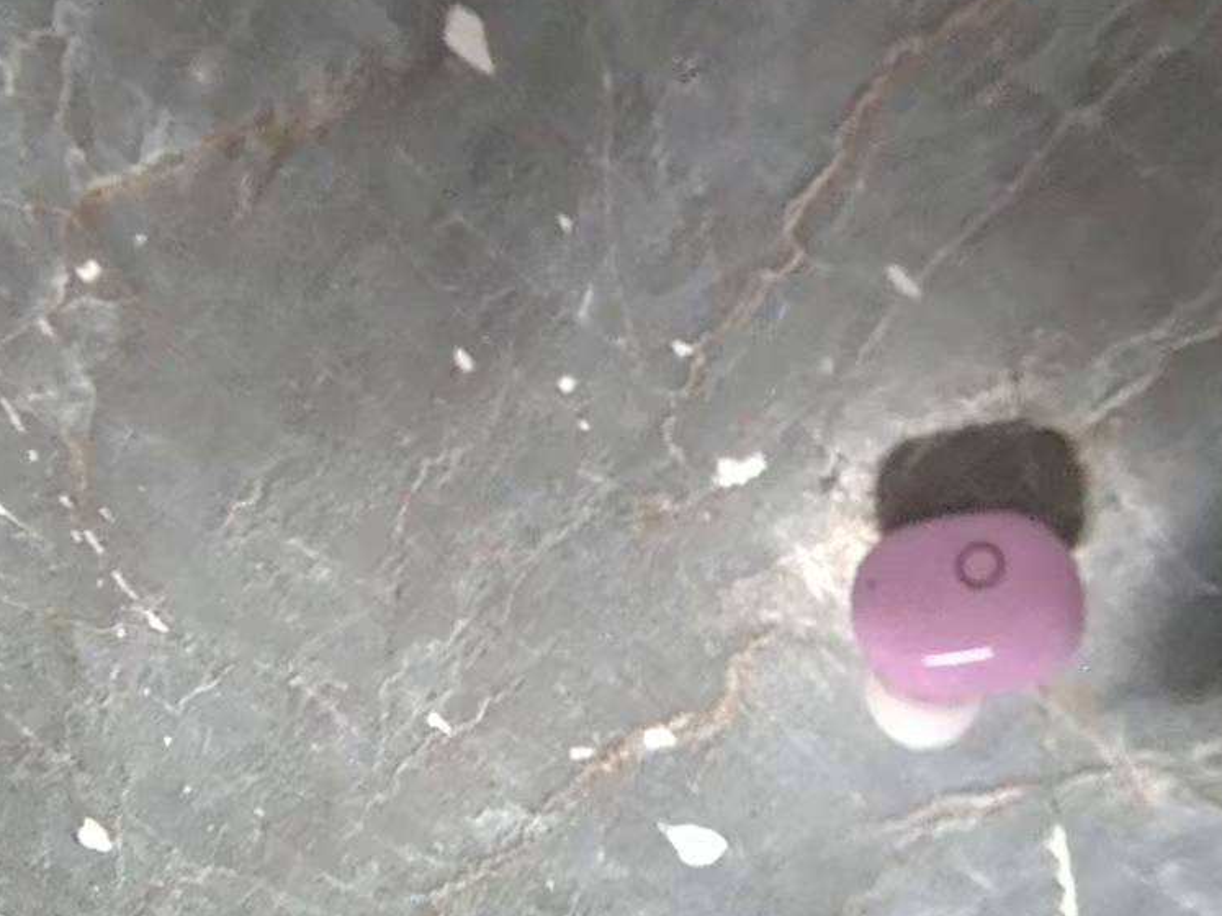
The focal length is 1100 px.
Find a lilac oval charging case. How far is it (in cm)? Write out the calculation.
Location: (967, 586)
Endpoints: (852, 622), (1082, 589)
Apparent span = √((1082 - 852)² + (622 - 589)²) = 232 px
Physical span ≈ 2.1 cm
Distance = focal length × physical span / apparent span = 1100 × 2.1 / 232 = 10.0 cm
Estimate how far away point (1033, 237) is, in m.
0.095
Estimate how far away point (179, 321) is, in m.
0.128
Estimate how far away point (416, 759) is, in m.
0.152
